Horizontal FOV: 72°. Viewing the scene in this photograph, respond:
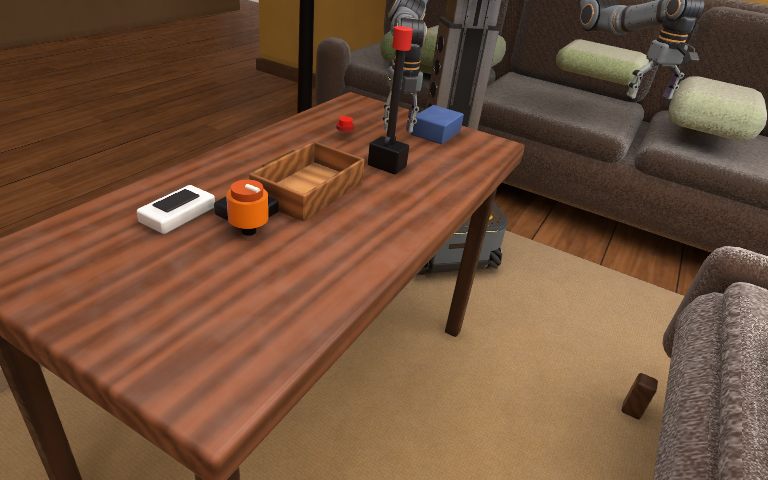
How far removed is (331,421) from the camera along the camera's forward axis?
1.555 meters

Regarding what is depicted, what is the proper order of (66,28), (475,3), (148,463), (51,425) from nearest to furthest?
(51,425) → (148,463) → (475,3) → (66,28)

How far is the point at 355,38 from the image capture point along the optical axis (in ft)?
12.320

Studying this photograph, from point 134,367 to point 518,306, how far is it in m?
1.642

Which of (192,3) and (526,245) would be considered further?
(192,3)

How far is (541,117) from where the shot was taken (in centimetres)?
249.3

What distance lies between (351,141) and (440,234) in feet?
1.466

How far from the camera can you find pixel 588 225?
2731 millimetres

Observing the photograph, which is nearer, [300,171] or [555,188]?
[300,171]

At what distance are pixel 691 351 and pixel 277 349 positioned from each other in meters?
0.978

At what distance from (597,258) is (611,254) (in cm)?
9.6

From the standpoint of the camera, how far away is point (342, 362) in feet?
5.741

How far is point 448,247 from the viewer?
6.848ft

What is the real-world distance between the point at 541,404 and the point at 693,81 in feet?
5.312

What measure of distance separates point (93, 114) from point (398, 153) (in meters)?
2.764

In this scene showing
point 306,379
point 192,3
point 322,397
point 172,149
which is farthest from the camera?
point 192,3

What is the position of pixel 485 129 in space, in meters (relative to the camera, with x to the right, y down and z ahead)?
(0.503, -0.548, 2.610)

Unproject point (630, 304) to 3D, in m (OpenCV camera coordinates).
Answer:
(1.020, 0.267, 2.178)

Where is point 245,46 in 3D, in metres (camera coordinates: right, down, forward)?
(-1.264, -1.766, 4.803)

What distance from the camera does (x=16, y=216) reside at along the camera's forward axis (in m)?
2.267

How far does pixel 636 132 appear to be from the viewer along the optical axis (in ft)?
8.907

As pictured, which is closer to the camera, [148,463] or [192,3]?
[148,463]

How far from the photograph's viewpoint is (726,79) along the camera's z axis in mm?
2545
